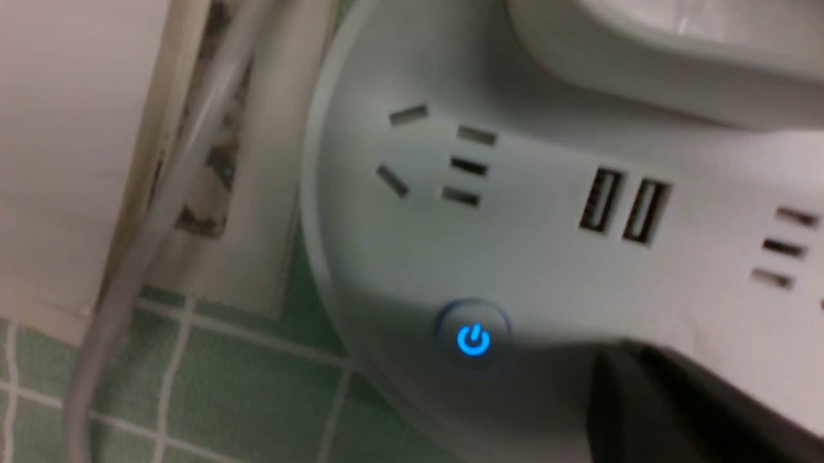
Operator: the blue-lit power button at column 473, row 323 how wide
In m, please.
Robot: My estimate is 0.018 m.
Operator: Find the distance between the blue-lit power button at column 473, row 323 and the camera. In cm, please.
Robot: 14.3 cm from the camera.
